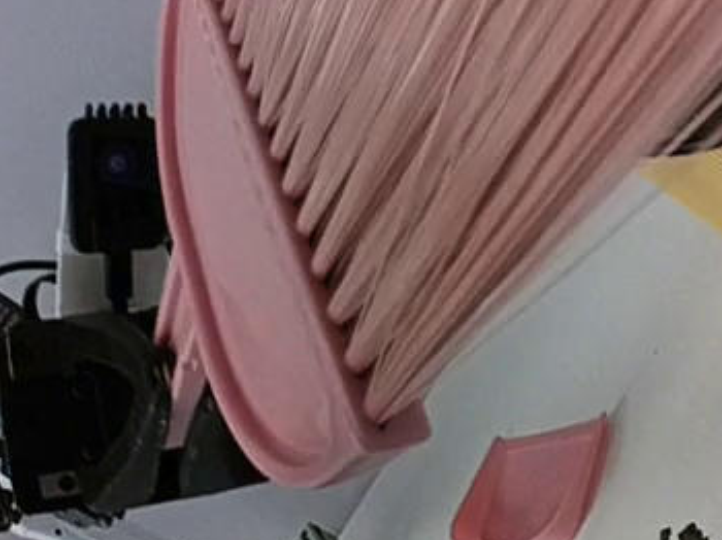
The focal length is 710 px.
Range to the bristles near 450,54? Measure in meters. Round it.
0.07 meters.
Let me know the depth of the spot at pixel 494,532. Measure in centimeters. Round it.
57 centimeters.
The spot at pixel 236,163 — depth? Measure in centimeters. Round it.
11 centimeters.
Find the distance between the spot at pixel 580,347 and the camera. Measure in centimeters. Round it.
63 centimeters.
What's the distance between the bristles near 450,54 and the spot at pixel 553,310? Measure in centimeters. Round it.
67 centimeters.
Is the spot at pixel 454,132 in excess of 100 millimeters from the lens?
No.
